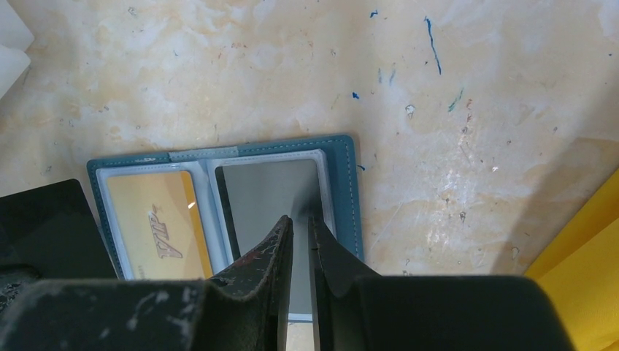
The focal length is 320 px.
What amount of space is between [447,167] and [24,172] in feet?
0.84

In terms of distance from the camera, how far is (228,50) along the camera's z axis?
15.5 cm

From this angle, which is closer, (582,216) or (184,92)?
(582,216)

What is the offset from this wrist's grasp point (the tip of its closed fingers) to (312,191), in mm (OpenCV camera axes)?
(5, -13, 5)

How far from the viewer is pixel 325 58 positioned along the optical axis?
0.15 meters

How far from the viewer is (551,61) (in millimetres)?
127

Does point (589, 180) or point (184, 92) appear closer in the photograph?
point (589, 180)

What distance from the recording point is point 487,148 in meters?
0.14

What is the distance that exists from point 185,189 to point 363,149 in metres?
0.10

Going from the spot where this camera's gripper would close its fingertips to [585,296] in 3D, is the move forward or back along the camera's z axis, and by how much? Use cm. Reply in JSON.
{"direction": "back", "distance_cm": 3.8}

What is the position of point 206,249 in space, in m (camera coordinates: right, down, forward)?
(-0.058, 0.040, 0.175)

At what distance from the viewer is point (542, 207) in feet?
0.47

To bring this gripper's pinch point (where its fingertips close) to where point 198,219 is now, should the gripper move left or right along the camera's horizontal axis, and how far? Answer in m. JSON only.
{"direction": "left", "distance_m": 0.056}

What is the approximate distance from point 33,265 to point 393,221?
7.34 inches

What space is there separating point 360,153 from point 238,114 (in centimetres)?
6.5

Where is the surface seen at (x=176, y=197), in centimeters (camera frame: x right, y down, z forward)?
(-7.2, 1.1, 17.0)

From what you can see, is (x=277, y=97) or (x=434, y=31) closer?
(x=434, y=31)

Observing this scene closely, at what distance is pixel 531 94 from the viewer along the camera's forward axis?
13.2 cm

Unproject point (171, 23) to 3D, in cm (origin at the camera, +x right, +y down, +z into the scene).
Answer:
(-7.0, -7.7, 15.8)

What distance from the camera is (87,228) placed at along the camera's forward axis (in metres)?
0.17

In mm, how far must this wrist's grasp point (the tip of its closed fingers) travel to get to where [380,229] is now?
42

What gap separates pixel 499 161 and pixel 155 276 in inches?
7.70

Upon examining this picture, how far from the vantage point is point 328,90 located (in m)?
0.15

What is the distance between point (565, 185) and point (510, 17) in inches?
2.98

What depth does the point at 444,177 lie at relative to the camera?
14.8cm
